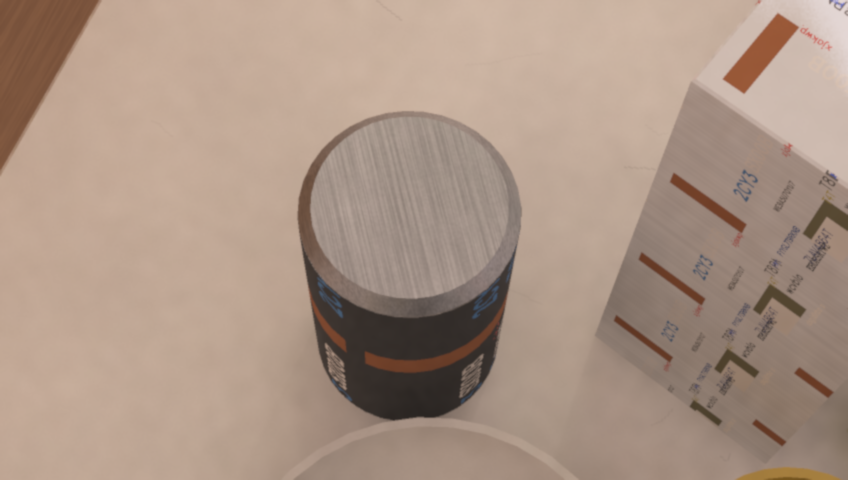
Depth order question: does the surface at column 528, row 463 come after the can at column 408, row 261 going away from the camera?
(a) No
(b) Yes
(b) Yes
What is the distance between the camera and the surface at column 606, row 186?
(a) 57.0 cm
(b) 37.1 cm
(a) 57.0 cm
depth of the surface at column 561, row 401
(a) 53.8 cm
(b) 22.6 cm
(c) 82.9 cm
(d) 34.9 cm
(a) 53.8 cm
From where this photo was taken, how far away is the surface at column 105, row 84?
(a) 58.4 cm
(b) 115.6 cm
(a) 58.4 cm
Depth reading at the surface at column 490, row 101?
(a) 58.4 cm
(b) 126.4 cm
(a) 58.4 cm
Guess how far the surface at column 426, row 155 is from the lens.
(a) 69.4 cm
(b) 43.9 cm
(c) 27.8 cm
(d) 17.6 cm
(b) 43.9 cm
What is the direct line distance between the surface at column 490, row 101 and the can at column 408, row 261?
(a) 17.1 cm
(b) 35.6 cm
(a) 17.1 cm
